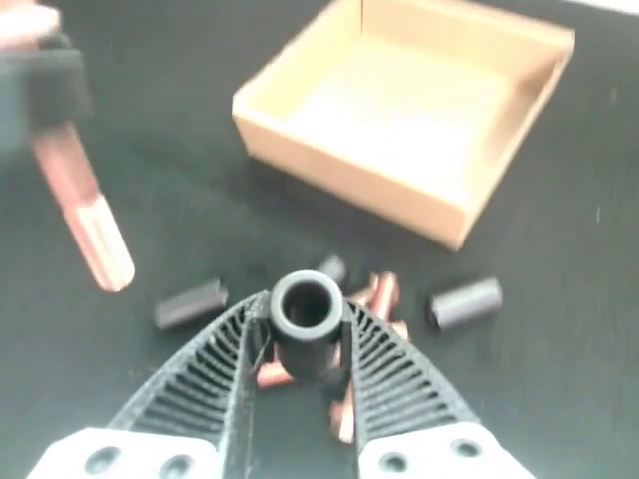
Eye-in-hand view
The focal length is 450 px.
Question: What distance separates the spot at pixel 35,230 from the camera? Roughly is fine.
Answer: 29 centimetres.

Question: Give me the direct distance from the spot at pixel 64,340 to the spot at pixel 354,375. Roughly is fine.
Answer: 21 centimetres.

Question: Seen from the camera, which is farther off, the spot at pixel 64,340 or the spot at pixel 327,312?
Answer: The spot at pixel 64,340.

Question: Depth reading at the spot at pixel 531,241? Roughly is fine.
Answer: 26 centimetres.

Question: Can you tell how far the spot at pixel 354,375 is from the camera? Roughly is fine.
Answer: 10 centimetres.

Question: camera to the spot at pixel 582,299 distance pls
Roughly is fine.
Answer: 24 centimetres.

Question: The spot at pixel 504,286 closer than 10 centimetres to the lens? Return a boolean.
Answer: False

